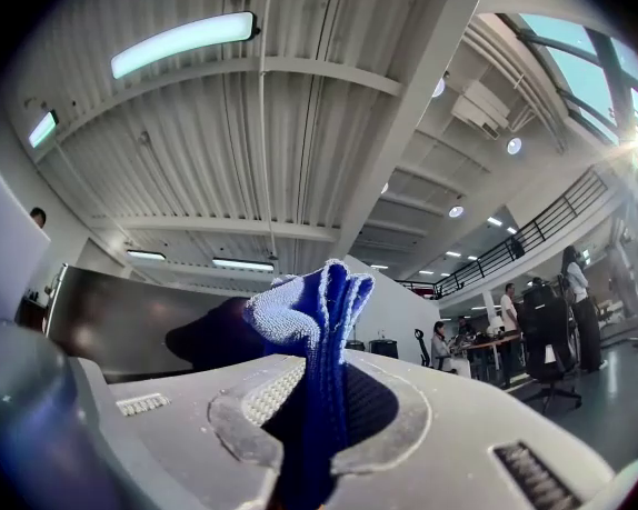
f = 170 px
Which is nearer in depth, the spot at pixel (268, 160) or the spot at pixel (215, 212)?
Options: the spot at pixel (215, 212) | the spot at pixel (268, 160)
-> the spot at pixel (268, 160)
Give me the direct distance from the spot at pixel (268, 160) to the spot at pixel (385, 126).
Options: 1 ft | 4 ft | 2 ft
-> 4 ft
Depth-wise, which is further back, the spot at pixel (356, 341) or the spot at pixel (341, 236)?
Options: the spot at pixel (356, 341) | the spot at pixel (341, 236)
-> the spot at pixel (356, 341)
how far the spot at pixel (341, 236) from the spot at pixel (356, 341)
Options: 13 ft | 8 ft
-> 8 ft
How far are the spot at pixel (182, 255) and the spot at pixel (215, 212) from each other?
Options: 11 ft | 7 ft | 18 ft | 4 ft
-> 7 ft
